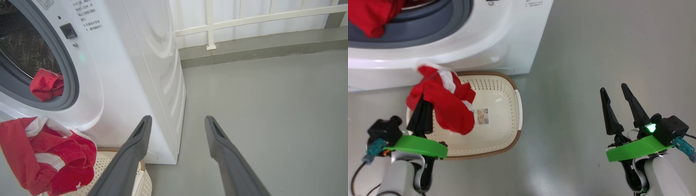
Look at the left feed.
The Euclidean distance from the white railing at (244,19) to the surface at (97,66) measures 1.104 m.
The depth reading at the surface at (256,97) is 0.663 m.
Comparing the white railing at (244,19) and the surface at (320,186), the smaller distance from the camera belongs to the surface at (320,186).
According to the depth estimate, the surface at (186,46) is 1.180 m from the camera.
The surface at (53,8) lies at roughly 0.194 m from the camera.
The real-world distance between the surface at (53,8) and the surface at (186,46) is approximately 1.107 m.
